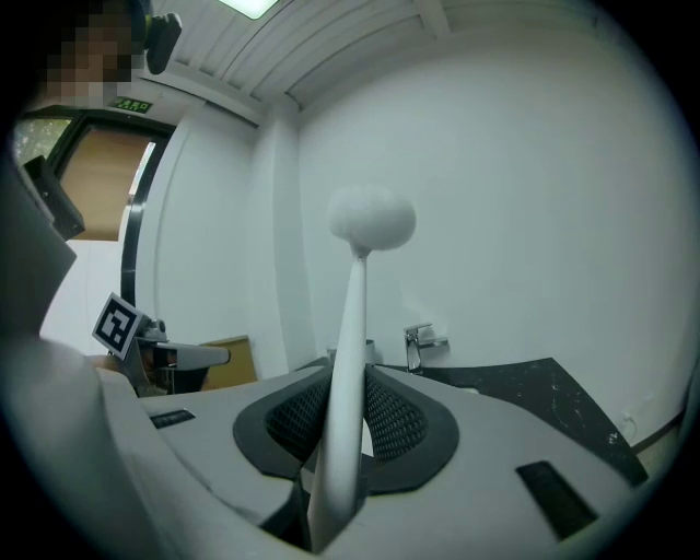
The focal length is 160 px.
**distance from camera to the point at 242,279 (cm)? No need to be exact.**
98 cm

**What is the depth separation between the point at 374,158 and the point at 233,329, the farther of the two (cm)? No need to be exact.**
14 cm

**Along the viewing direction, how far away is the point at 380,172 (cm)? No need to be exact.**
74 cm

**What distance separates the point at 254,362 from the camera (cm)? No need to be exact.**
96 cm

